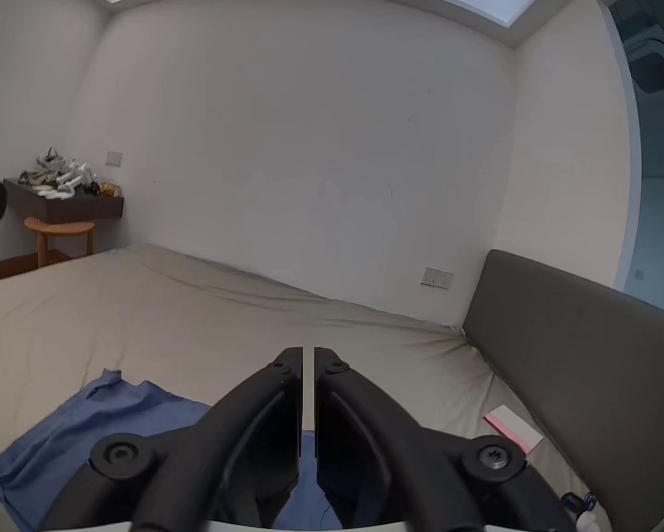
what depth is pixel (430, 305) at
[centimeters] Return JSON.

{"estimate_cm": 141.5}

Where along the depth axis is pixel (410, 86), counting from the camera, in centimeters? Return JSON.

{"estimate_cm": 114.8}

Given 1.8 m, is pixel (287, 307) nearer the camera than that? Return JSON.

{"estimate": true}

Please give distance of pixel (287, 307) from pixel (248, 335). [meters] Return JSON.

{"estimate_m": 0.315}

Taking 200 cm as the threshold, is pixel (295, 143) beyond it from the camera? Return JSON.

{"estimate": false}

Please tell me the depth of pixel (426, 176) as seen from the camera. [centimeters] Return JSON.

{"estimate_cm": 126.1}

